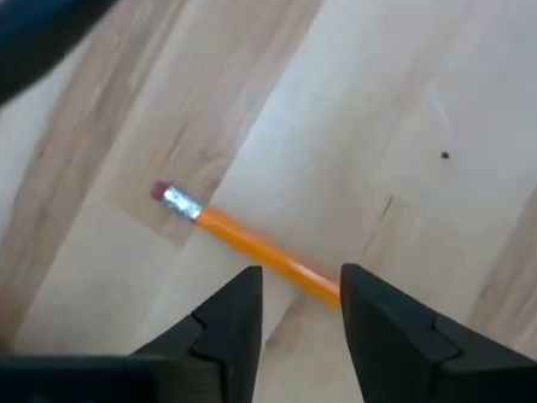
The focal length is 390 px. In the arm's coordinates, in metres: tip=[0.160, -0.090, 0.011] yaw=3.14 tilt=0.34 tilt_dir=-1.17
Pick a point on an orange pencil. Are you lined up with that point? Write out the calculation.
Orange pencil: pixel (240, 240)
Where the gripper would land: (308, 267)
Offset right in the image ≈ -0.024 m
Offset up in the image ≈ 0.009 m
Image right, in the arm's axes = (cos(yaw), sin(yaw)) = (cos(3.14), sin(3.14)) = (-1.000, 0.002)
Image up, in the arm's axes = (-sin(yaw), cos(yaw)) = (-0.002, -1.000)
Move = offset right × image right + offset up × image up = -0.024 × (-1.000, 0.002) + 0.009 × (-0.002, -1.000) = (0.024, -0.009) m
Goal = tip + move = (0.160, -0.090) + (0.024, -0.009) = (0.184, -0.099) m
Distance to move = √(0.024² + (-0.009)²) = 0.026 m
Lined up (within 0.02 m)? 0.026 ≥ 0.02, so no
